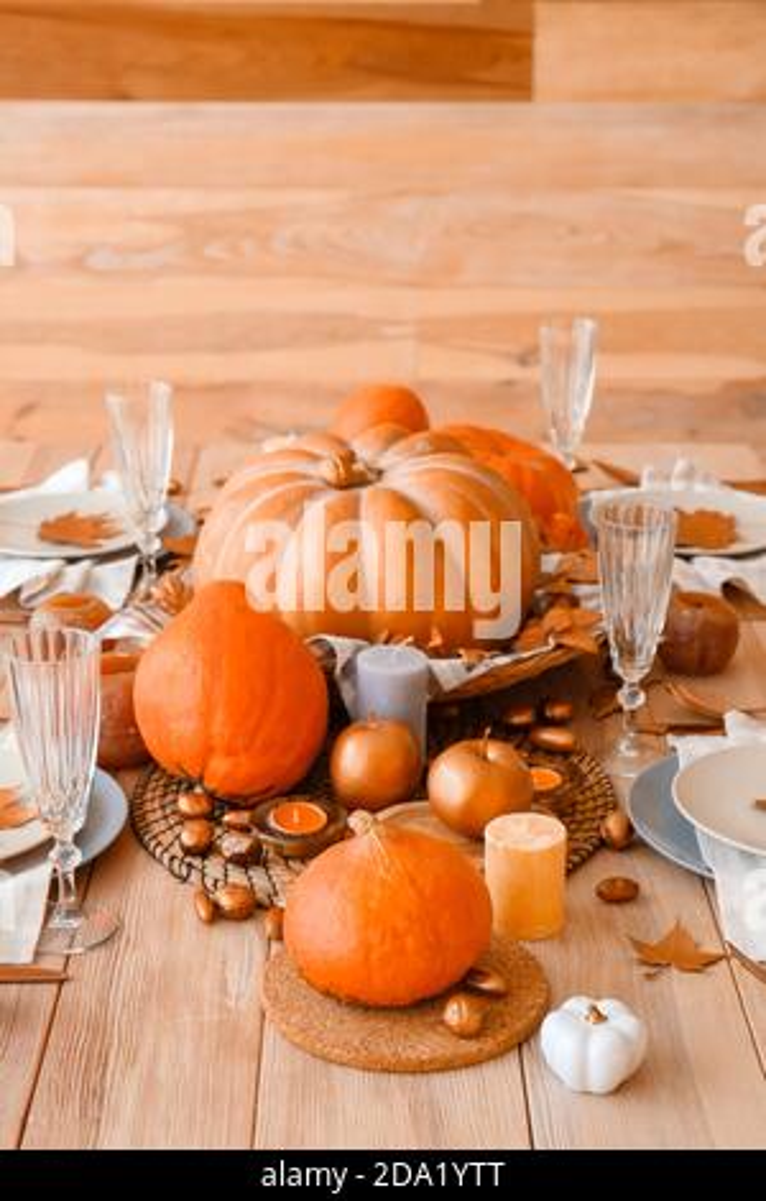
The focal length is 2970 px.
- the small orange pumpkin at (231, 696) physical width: 0.14 m
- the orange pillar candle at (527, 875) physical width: 0.05 m
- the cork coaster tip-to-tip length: 0.17 m
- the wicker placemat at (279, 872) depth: 2.03 m
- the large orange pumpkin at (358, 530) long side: 0.26 m
